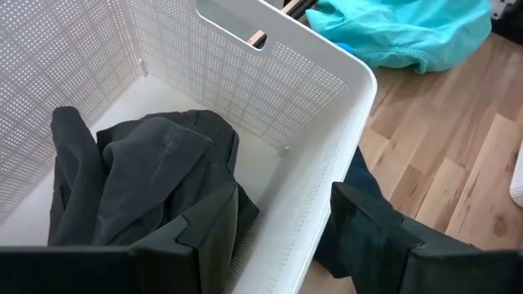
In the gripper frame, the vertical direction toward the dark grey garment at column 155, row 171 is down.
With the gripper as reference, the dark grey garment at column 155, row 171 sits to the left.
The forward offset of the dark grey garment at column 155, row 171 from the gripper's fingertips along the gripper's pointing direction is 10cm.
